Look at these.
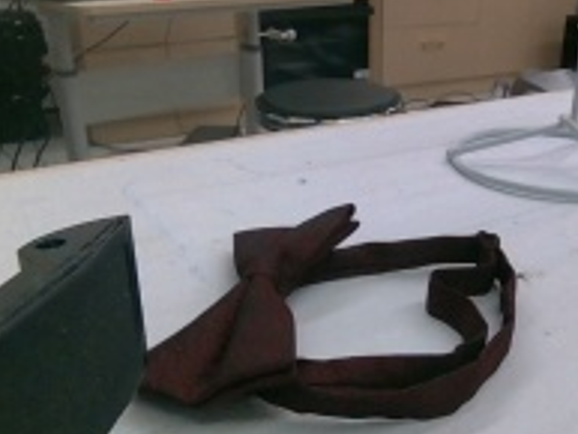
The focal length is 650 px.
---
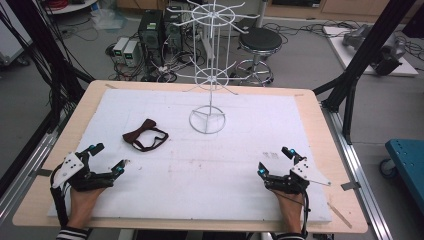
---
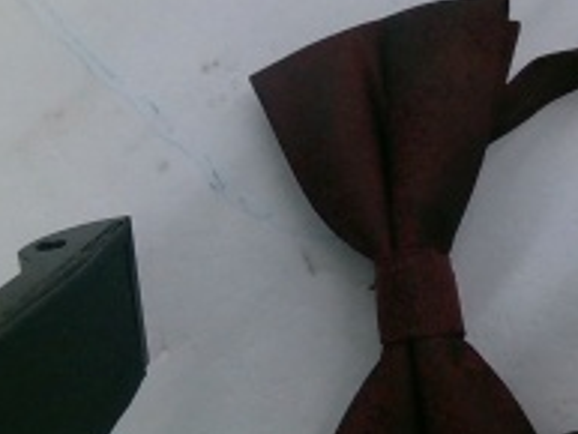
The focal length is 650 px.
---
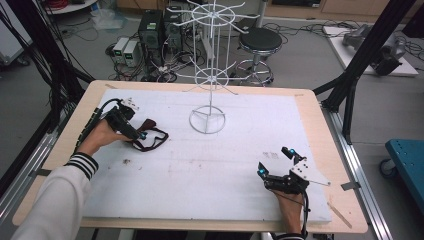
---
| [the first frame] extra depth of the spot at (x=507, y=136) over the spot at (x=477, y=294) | 20.0cm |
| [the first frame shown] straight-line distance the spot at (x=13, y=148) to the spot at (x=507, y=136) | 241.7cm |
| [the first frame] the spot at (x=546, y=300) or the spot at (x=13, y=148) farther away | the spot at (x=13, y=148) |
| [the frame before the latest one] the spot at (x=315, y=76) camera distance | 13.6cm |
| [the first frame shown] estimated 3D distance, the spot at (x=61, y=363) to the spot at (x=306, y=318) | 17.6cm |
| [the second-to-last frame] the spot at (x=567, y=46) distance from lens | 14.0cm |
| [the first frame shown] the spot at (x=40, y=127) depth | 260.5cm |
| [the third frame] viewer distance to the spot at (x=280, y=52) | 15.5cm |
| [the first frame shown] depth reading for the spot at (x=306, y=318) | 24.8cm |
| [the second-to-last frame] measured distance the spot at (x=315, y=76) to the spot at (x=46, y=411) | 8.6cm |
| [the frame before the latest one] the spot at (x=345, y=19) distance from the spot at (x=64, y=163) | 7.3cm |
